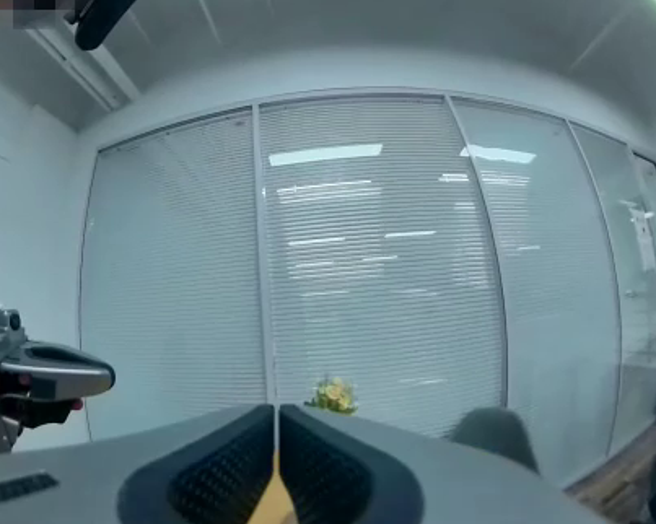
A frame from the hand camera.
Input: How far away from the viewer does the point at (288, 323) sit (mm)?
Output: 998 millimetres.
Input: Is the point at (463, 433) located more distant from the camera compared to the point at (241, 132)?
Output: No.
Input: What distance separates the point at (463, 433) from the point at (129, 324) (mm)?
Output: 1623 millimetres.
